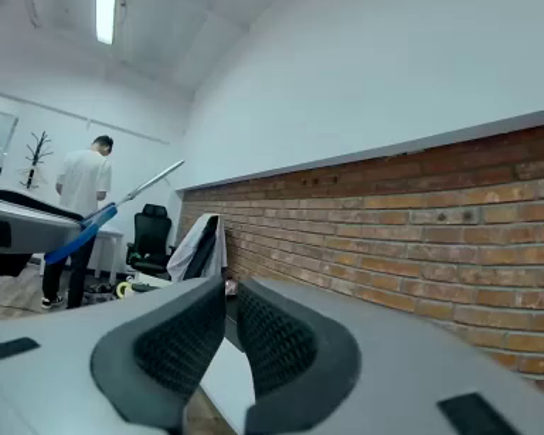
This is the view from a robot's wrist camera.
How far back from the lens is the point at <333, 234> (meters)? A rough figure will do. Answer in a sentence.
It's about 1.0 m away.
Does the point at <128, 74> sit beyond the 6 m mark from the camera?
No
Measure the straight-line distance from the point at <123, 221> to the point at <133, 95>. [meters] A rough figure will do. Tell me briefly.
Around 2.1 m.
